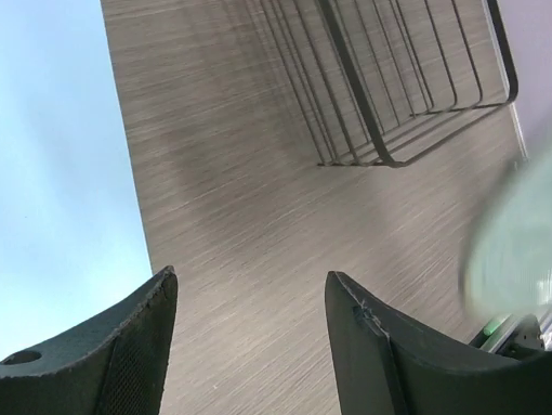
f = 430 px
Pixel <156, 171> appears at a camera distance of 13.8in.
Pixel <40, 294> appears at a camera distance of 11.0in.
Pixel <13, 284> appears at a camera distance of 10.6in.
